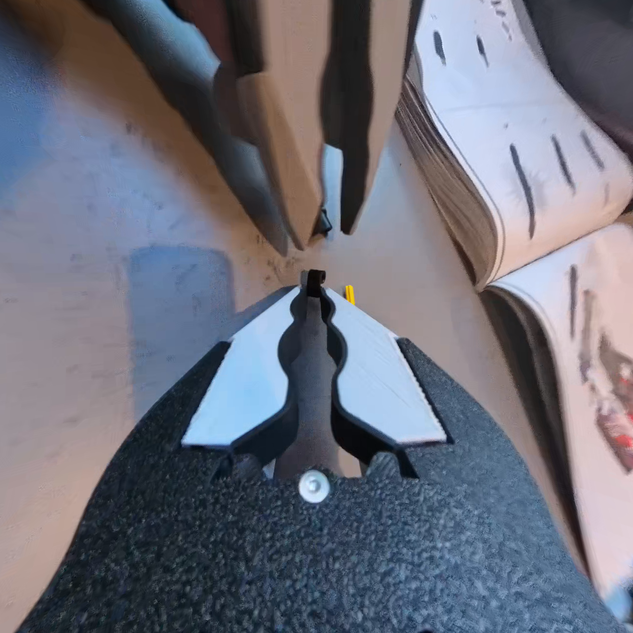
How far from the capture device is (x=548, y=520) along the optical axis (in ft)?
0.17

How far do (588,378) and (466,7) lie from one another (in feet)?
1.08

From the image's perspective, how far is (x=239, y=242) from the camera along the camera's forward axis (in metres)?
0.15

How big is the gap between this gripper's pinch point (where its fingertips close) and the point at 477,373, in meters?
0.13

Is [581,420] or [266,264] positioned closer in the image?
[266,264]

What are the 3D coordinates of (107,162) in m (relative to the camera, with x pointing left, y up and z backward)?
(0.105, 0.078, -0.134)

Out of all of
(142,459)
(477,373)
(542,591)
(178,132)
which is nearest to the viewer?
(542,591)

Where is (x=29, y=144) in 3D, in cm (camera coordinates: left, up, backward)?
(13.5, 8.1, -12.5)

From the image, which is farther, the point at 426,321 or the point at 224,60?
the point at 426,321

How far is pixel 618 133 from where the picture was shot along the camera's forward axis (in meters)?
0.25

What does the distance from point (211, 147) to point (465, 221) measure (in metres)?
0.17

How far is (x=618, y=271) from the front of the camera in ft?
0.76

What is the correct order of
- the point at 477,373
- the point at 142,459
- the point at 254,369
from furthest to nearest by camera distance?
the point at 477,373
the point at 254,369
the point at 142,459

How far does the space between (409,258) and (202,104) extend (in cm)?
15.7

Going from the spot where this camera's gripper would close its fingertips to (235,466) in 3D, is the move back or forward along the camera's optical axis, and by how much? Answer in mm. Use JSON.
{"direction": "back", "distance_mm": 93}

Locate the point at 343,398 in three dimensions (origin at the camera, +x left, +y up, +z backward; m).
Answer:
(-0.008, -0.023, -0.074)

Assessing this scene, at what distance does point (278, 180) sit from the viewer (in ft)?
0.33

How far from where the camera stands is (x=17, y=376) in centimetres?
11.1

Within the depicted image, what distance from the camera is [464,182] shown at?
0.570 ft

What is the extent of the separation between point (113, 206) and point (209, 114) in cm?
7.7

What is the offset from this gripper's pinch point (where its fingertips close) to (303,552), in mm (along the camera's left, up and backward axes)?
(2, -52, 110)

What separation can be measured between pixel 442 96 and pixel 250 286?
19.1 cm

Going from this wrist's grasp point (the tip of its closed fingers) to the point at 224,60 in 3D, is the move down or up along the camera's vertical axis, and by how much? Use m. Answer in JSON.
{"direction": "up", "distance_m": 0.083}

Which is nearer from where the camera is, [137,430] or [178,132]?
[137,430]

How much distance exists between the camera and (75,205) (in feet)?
0.42

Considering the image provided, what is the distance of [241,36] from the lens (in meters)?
0.07

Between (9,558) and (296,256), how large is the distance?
17.6 cm
